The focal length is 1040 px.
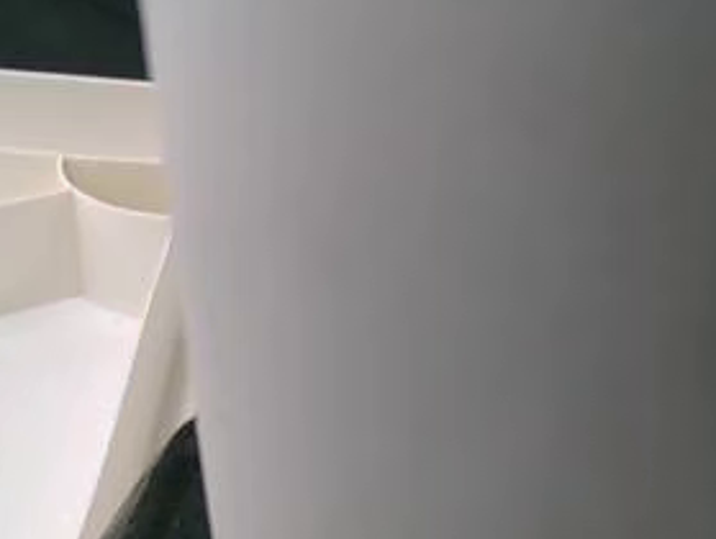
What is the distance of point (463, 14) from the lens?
43mm

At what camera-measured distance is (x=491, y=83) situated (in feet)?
0.142

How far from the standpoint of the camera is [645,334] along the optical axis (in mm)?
45

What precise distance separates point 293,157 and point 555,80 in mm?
14

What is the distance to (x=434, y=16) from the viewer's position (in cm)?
4.4

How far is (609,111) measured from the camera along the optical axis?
42 millimetres

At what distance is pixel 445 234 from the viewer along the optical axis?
0.047 m

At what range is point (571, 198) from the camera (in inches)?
1.72

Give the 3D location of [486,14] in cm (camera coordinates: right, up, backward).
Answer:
(0.5, 1.1, -4.3)

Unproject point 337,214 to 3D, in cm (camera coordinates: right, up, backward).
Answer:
(-0.1, 0.3, -5.0)

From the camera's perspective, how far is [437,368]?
0.160 ft

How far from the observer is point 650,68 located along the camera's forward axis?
0.135 feet

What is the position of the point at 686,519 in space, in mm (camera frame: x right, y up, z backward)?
(16, -12, -49)
